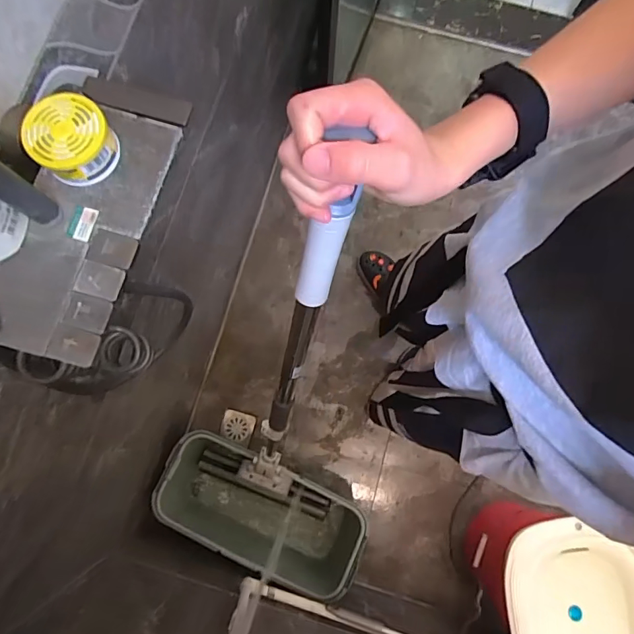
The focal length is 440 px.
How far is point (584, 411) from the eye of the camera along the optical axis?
240 millimetres

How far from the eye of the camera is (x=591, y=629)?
949mm

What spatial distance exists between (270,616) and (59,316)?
2.716 ft

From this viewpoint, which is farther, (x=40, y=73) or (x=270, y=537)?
(x=270, y=537)

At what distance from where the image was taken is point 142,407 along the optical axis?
1.005 metres

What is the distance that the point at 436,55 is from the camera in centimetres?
165.4

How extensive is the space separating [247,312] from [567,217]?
47.46 inches

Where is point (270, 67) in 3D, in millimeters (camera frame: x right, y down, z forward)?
(-115, -619, 1090)

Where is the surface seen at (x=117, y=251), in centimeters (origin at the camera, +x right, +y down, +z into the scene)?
(-17.6, -5.8, 39.0)

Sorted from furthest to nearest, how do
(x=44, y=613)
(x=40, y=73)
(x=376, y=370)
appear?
(x=376, y=370)
(x=44, y=613)
(x=40, y=73)

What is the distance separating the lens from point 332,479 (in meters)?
1.352

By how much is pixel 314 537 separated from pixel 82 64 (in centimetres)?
125.3

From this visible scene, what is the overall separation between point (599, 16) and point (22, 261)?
18.75 inches

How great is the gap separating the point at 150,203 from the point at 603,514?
42.3 centimetres

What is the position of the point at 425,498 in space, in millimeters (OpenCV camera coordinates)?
(335, 560, 1356)

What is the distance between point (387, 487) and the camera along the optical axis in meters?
1.358

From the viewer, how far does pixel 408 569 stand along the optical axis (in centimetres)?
129.3

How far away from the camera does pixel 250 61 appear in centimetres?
103.6

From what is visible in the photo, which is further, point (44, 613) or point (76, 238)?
point (44, 613)

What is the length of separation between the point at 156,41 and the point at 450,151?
1.706ft

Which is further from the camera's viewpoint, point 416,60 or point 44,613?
point 416,60

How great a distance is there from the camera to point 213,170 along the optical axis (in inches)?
38.55

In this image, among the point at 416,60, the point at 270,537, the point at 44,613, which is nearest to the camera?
the point at 44,613
